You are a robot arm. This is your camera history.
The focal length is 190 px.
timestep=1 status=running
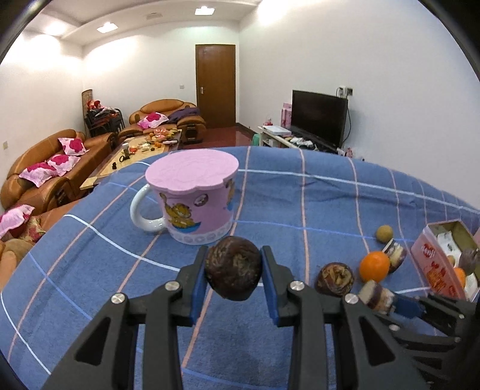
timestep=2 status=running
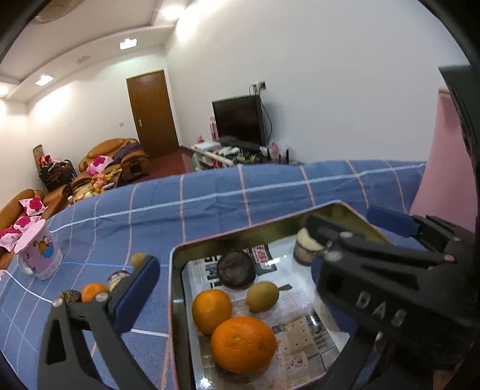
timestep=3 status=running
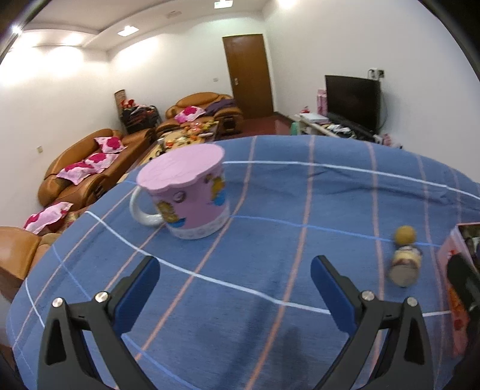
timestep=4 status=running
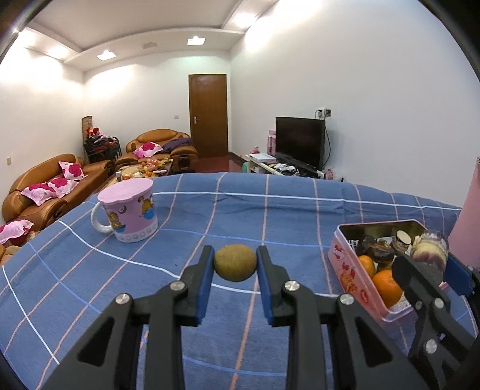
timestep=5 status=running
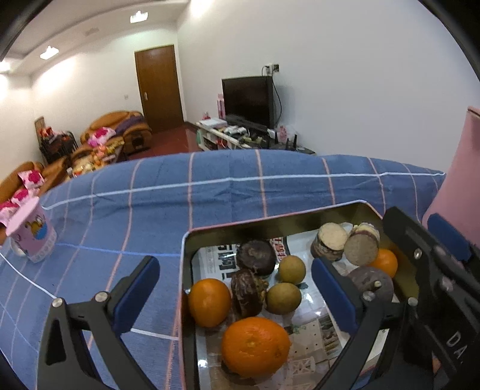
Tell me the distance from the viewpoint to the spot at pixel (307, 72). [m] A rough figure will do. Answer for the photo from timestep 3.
2.0 m

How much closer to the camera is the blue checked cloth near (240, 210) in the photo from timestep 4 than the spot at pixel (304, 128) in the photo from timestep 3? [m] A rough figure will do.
1.6 m

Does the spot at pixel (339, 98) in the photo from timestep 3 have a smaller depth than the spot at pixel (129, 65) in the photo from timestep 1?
Yep

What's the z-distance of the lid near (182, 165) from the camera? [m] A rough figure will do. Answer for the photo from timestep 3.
0.2 m

